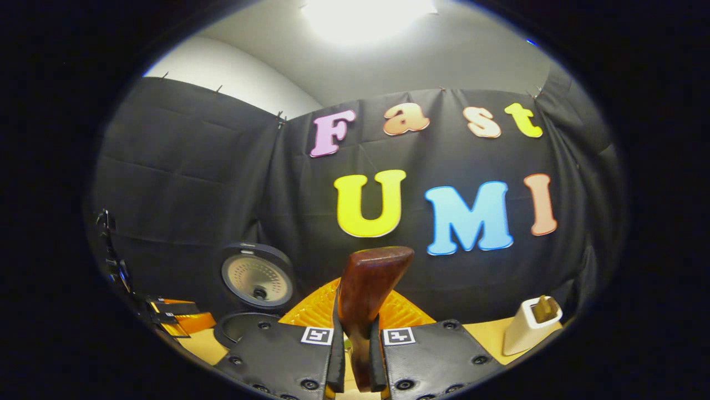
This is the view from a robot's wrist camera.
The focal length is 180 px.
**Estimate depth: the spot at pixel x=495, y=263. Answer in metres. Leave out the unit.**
0.471

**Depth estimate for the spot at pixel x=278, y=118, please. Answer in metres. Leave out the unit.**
1.083

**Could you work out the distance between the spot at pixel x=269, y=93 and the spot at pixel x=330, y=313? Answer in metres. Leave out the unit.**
1.817

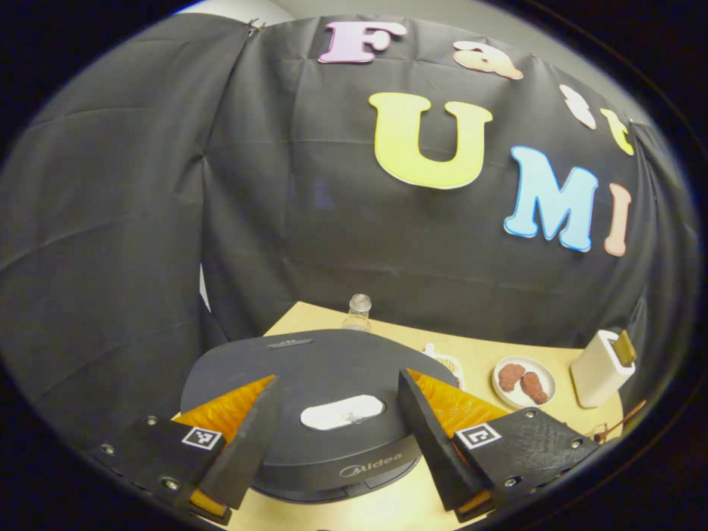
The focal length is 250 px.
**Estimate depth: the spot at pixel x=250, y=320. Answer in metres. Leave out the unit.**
0.830

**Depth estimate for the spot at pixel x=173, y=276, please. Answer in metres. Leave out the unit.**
0.581

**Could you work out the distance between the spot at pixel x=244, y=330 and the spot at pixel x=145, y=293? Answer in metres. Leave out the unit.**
0.442

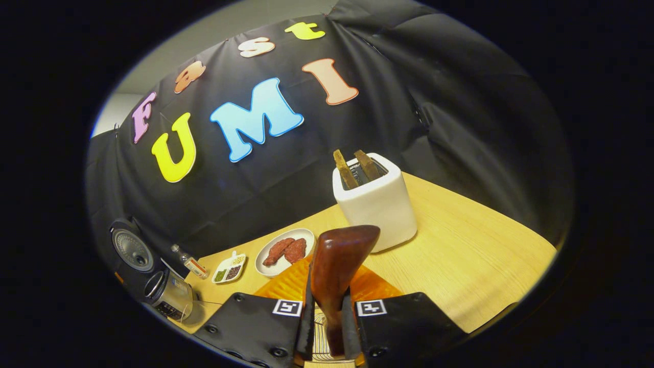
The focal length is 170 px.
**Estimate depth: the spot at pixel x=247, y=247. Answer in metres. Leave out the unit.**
0.537

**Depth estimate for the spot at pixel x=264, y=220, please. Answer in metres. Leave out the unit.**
0.626

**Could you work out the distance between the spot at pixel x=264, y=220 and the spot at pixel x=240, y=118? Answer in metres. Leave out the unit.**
0.478

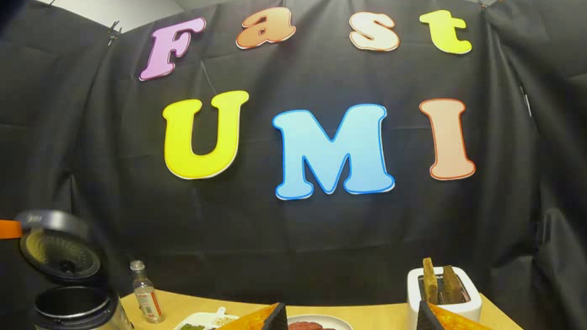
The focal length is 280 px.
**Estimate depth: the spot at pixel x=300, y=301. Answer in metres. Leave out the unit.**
0.703

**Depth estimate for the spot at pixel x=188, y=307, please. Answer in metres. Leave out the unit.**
0.645

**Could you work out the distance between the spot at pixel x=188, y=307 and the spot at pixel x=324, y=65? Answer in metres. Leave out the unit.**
0.936

